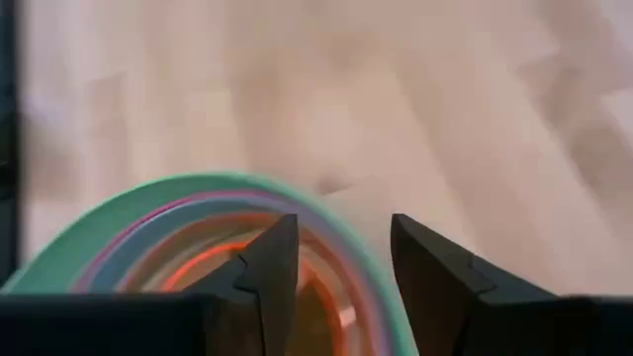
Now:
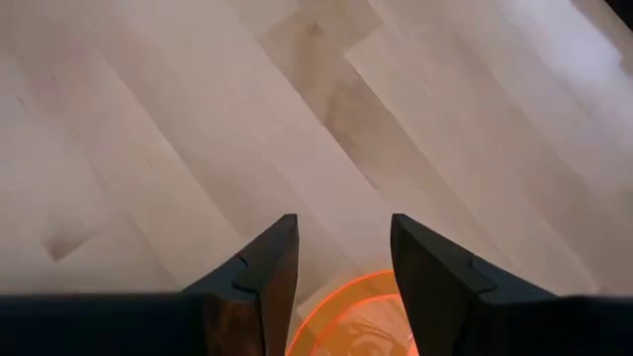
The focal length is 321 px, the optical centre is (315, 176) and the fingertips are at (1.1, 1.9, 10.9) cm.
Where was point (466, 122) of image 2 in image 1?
out of view
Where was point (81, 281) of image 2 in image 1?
[334, 216]
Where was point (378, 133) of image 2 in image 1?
[618, 176]
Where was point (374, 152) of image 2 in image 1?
[612, 191]
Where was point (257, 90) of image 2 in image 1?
[507, 112]
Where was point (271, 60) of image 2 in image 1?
[530, 90]
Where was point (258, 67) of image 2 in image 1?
[512, 93]
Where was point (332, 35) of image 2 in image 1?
[592, 79]
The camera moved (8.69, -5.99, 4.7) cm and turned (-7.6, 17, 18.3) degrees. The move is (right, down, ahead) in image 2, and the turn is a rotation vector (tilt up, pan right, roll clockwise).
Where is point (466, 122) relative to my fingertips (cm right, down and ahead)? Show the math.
In image 1: out of view, so can't triangulate
Estimated depth ≈ 23.7 cm
Right of the camera = (x - centre x) · depth / focal length = (466 - 315) · 23.7 / 321 = 11.1 cm
Down from the camera = (y - centre y) · depth / focal length = (122 - 176) · 23.7 / 321 = -4.0 cm
Offset = (right, down, depth) - fingertips = (11.1, -4.0, 23.7) - (1.1, 1.9, 10.9) = (10.0, -5.9, 12.8) cm
Between the fingers? no
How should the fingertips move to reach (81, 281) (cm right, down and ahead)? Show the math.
In image 1: (334, 216)
Lens distortion: small
Corrected for the turn = (334, 216) rotated by (7.6, -17, -18.3) degrees = (244, 181)
Parallax in x = 244 - 81 = 163 px
Pixels from centre = 244 - 315 = -71 px
Depth = (focal length · move right - pixels from centre · move ahead) / parallax = (321 · 8.69 - (-71) · 4.7) / 163 = (2789.49 - (-333.7)) / 163 = 3123.19 / 163 = 19.2 cm
Right of the camera ≈ -14.2 cm
Down from the camera ≈ 6.3 cm
Offset = (right, down, depth) - fingertips = (-14.2, 6.3, 19.2) - (1.1, 1.9, 10.9) = (-15.3, 4.4, 8.3) cm
Between the fingers? no
